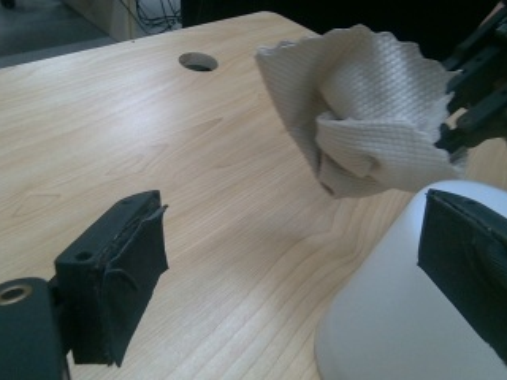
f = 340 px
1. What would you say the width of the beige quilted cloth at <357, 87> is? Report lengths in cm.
Just about 9.7cm.
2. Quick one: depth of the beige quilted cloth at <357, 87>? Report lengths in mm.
The camera is 195mm from the beige quilted cloth at <357, 87>.
